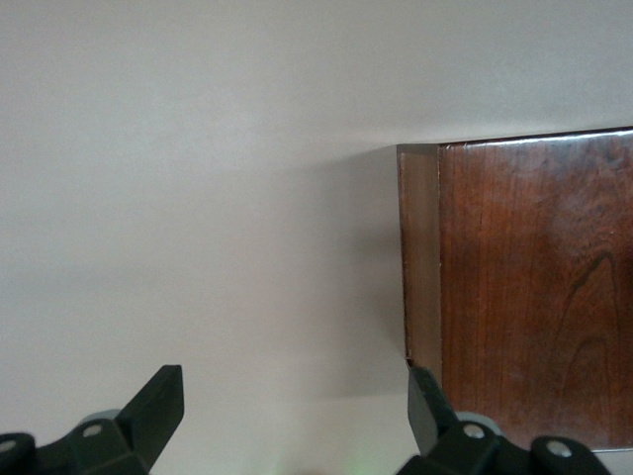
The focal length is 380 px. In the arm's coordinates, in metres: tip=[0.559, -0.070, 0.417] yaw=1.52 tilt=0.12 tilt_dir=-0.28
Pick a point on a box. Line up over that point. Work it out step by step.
Box: at (535, 297)
Spot straight below the gripper: (320, 224)
Gap right in the image ≈ 0.216 m
Gap up in the image ≈ -0.042 m
Image right, in the arm's axes = (cos(yaw), sin(yaw)) = (cos(1.52), sin(1.52)) = (0.051, 0.999)
Image up, in the arm's axes = (-sin(yaw), cos(yaw)) = (-0.999, 0.051)
Move = gap right * image right + gap up * image up = 0.216 * (0.051, 0.999) + (-0.042) * (-0.999, 0.051) = (0.053, 0.214) m
Target = tip + move = (0.559, -0.070) + (0.053, 0.214) = (0.612, 0.144) m
Length of the move = sqrt(0.053^2 + 0.214^2) = 0.220 m
Lined up already (within 0.02 m)? 0.220 >= 0.02, so no
